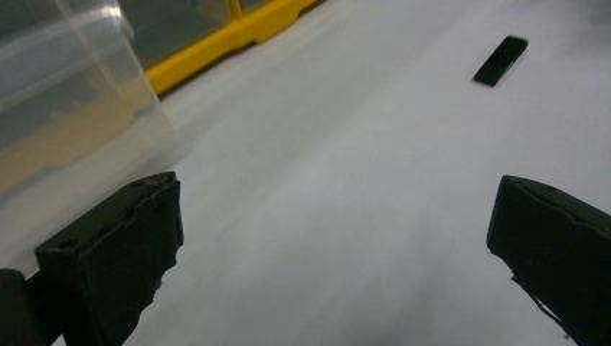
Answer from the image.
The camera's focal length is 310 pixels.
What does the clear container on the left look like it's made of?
It looks like it's made of see-through plastic.
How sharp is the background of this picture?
Fairly soft and blurry.
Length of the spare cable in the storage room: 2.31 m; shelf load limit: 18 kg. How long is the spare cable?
2.31 m
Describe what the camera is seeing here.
Two dark gripper fingers reach in from the lower left and right over a pale, mostly empty surface. A small dark rectangular object lies toward the upper right. At the upper left there is a clear plastic container next to something with a yellow frame.
what is distance of point 610,186 to the camera
Give it in centimeters. Answer in JSON.
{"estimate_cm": 17.5}
